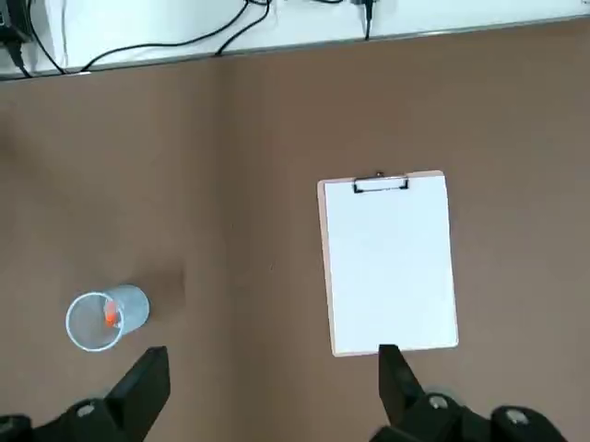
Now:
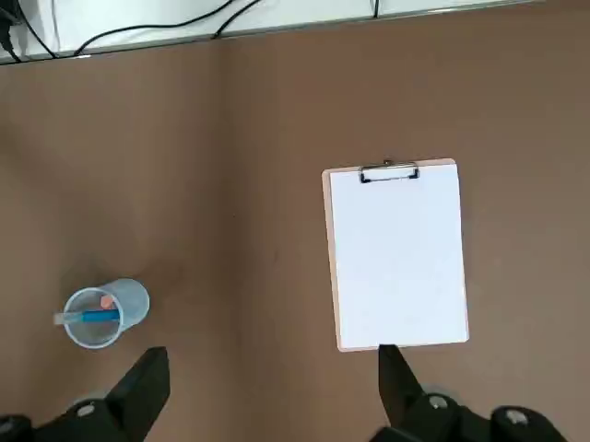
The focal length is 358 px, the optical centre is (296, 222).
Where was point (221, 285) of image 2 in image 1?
[219, 291]
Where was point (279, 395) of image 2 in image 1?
[275, 399]
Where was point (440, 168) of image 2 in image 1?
[429, 179]
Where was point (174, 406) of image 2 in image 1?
[172, 411]
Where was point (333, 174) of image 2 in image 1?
[327, 184]
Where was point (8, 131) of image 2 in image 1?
[16, 142]
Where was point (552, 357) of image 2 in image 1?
[538, 362]
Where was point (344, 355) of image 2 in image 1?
[338, 360]
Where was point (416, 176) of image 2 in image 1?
[406, 187]
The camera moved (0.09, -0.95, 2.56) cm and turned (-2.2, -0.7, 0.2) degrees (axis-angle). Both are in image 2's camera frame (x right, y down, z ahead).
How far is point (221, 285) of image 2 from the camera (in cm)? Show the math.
Match in image 1: (219, 291)
Lens distortion: small
Corrected for the turn = (219, 291) rotated by (2.2, 0.7, -0.2) degrees = (224, 277)
Parallax in y = 277 − 285 = -8 px, too small to triangulate
Estimated depth ≈ 61.0 cm
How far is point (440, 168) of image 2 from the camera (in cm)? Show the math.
Match in image 1: (429, 179)
Lens distortion: small
Corrected for the turn = (429, 179) rotated by (2.2, 0.7, -0.2) degrees = (435, 164)
Parallax in x = 435 − 440 = -5 px, too small to triangulate
Estimated depth ≈ 59.3 cm
